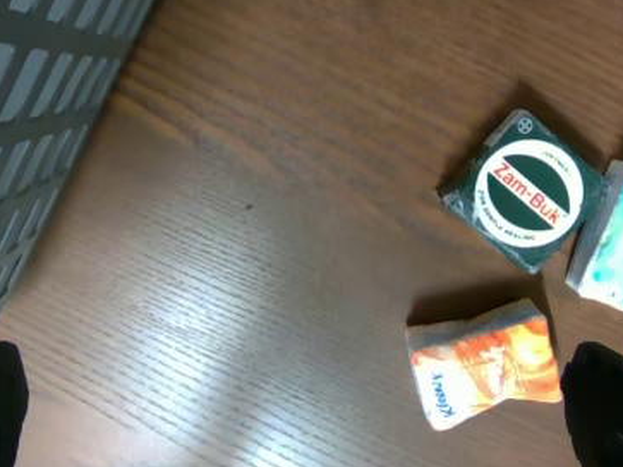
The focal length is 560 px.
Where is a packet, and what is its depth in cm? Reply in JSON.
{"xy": [481, 357], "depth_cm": 28.9}
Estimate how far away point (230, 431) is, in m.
0.341
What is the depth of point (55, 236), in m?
0.333
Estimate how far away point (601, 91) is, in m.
0.306
